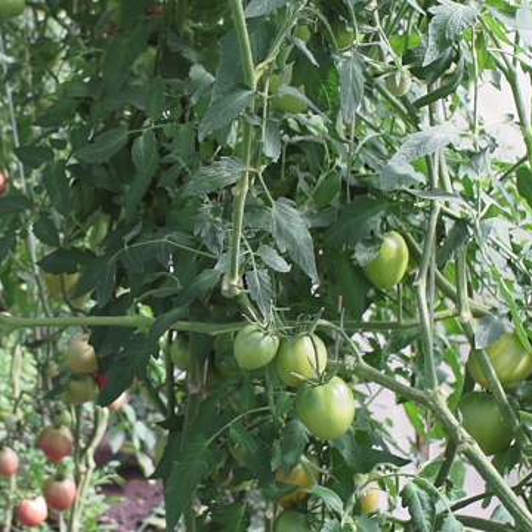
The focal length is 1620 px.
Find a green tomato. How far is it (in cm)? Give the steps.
Pixel: (327, 408)
Opposite edges: (322, 438), (331, 377)
Span in pixels = √((331 - 322)² + (438 - 377)²) = 62 px
True span ≈ 6.1 cm
Depth = focal length · true span / span in pixels = 1620 · 6.1 / 62 = 159.4 cm
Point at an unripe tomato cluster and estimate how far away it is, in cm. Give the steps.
Pixel: (303, 374)
Opposite edges: (247, 325), (350, 424)
Span in pixels = √((350 - 247)² + (424 - 325)²) = 143 px
True span ≈ 14.4 cm
Depth = focal length · true span / span in pixels = 1620 · 14.4 / 143 = 163.1 cm
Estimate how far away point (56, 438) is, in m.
2.485
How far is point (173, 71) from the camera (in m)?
1.915
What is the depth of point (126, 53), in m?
1.875
